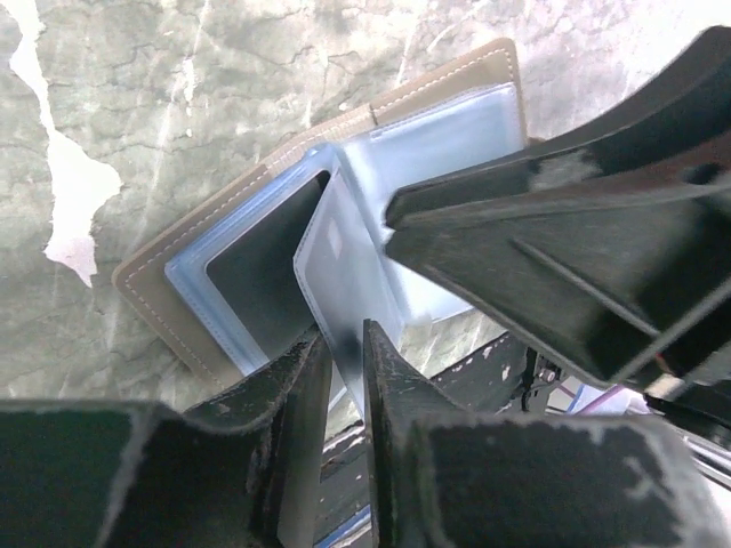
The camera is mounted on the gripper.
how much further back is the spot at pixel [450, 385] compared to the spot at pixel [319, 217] ~14.2 cm
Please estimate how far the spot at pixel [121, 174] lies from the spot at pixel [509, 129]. ~12.2 cm
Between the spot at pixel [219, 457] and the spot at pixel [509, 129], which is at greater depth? the spot at pixel [509, 129]
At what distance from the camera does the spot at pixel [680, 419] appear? ~31.4 cm
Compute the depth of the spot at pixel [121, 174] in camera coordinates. ~12.0 cm
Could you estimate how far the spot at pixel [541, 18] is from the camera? ~23.2 cm
